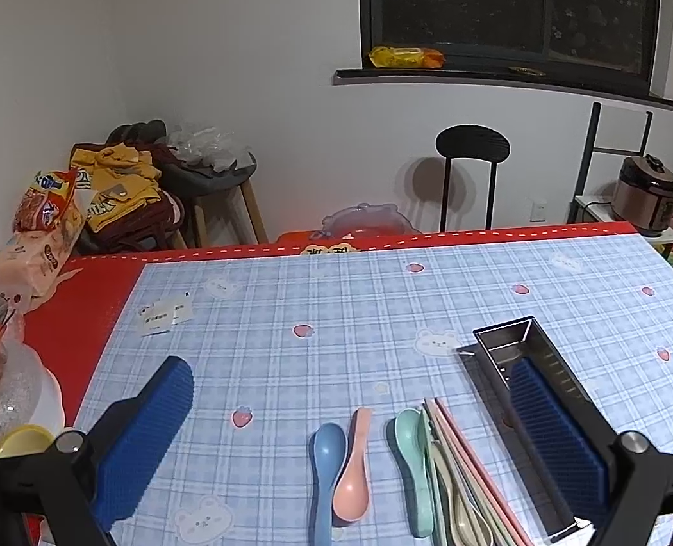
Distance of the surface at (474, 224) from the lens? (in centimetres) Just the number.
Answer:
156.8
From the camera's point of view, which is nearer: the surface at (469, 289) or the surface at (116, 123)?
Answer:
surface at (469, 289)
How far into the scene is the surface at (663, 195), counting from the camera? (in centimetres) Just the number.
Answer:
107.7
